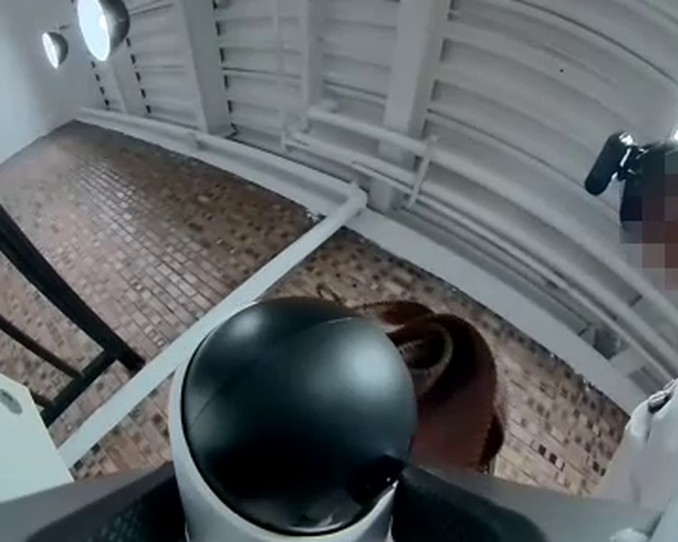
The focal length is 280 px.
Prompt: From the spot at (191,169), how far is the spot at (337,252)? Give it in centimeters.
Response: 156.9cm.

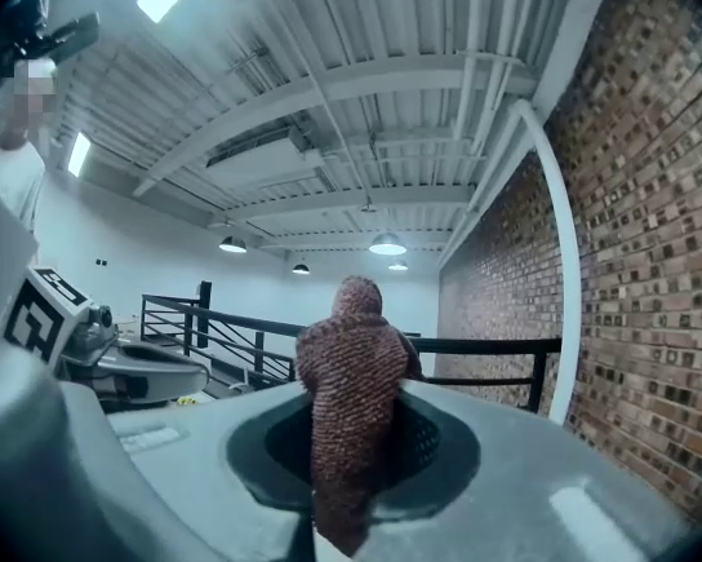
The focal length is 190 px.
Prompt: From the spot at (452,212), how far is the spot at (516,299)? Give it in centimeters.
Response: 254.2cm.

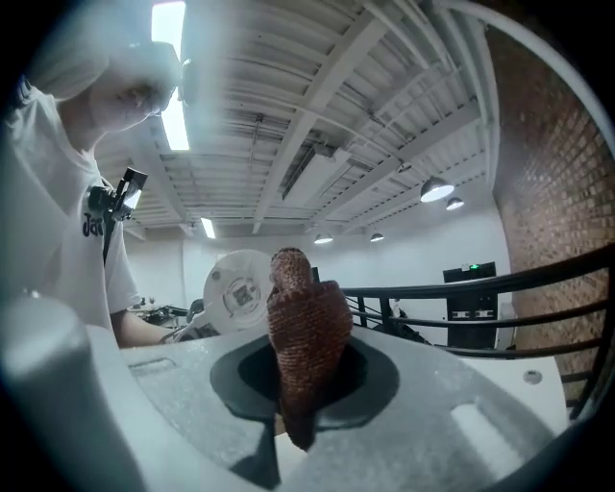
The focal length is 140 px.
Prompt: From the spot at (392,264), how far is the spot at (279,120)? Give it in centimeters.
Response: 618.1cm.

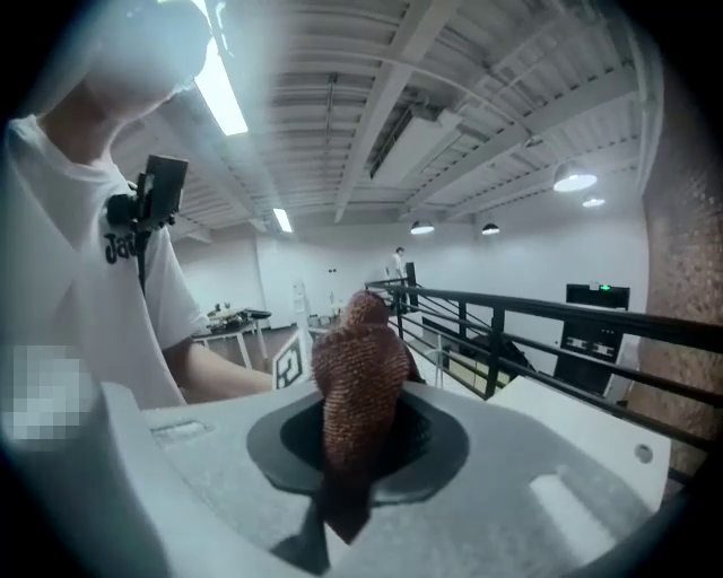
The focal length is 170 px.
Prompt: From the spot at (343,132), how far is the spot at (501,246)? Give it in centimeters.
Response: 573.1cm.

